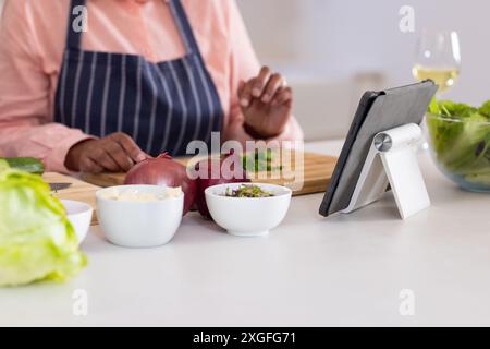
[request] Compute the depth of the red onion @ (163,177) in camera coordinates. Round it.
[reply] It's roughly 1.6 m from the lens.
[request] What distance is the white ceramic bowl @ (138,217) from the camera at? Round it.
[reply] 1.5 m.
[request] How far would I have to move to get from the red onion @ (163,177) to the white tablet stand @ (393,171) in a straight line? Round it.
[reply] Roughly 0.3 m in a straight line.
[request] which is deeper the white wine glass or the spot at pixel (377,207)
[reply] That would be the white wine glass.
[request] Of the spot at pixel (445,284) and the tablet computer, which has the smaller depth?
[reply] The spot at pixel (445,284) is in front.
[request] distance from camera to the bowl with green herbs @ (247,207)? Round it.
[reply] 1.5 m or so.
